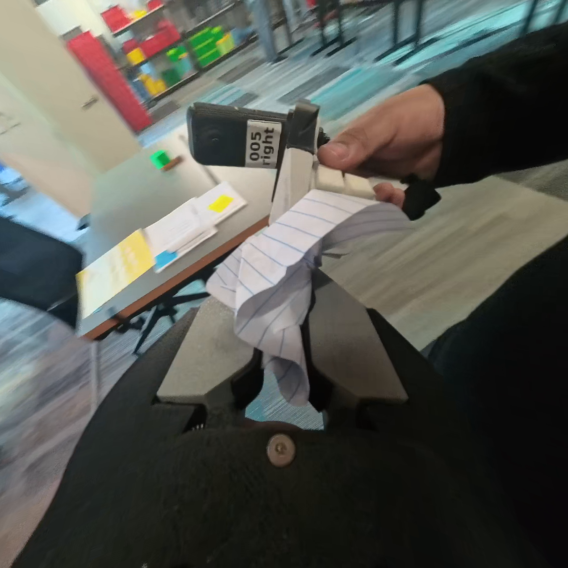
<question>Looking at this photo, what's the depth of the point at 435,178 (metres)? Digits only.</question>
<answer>0.207</answer>
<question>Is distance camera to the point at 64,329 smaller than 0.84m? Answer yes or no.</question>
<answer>No.</answer>
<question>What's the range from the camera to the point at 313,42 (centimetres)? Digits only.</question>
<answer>404.6</answer>
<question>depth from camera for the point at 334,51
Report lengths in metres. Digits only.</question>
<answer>3.420</answer>
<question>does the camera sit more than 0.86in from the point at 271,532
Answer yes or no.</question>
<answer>Yes.</answer>
